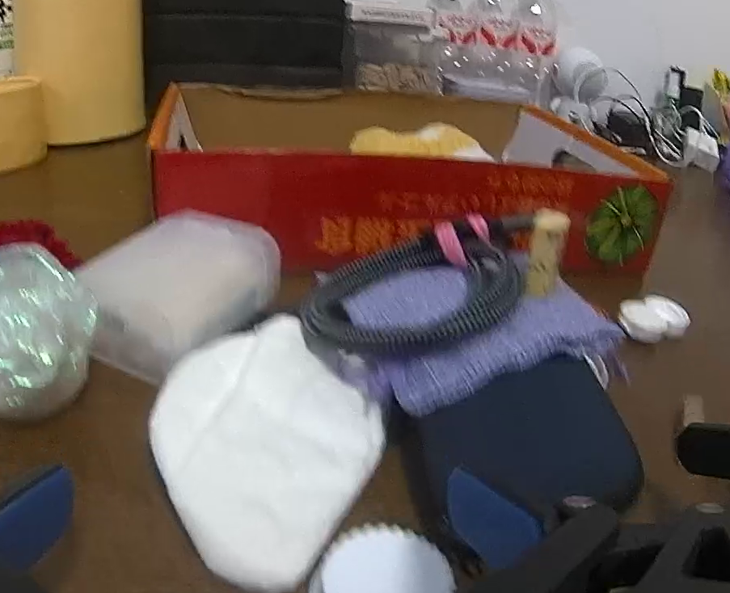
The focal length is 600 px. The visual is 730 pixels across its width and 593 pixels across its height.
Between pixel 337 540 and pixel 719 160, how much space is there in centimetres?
87.6

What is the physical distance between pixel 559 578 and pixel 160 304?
187 mm

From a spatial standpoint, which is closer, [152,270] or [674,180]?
[152,270]

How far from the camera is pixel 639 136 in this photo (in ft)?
2.68

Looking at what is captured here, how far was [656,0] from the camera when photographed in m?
0.81

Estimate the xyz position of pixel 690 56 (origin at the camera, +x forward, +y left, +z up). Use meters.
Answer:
(0.861, -0.569, 0.401)

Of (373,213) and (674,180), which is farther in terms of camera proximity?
(674,180)

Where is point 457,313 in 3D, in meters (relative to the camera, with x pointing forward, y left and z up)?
(0.211, -0.033, -0.006)

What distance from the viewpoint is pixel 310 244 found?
32.5 centimetres

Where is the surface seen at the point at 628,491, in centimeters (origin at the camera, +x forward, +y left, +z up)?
(16.7, -8.3, -5.8)

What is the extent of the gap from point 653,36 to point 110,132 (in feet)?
2.71

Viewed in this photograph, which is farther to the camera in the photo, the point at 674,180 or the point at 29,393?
the point at 674,180

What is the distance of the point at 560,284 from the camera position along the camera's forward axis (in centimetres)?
24.8

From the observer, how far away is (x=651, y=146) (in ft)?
2.65

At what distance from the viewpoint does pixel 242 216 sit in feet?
1.01

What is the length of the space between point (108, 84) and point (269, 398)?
0.47m

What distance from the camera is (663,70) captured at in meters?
0.87

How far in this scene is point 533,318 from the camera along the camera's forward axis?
8.59 inches

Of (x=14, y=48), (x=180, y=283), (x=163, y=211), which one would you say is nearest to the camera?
(x=180, y=283)

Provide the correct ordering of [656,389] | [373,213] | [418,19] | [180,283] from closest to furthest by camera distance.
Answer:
[180,283], [656,389], [373,213], [418,19]

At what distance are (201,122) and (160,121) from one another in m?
0.16

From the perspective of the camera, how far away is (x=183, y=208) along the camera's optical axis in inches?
11.71
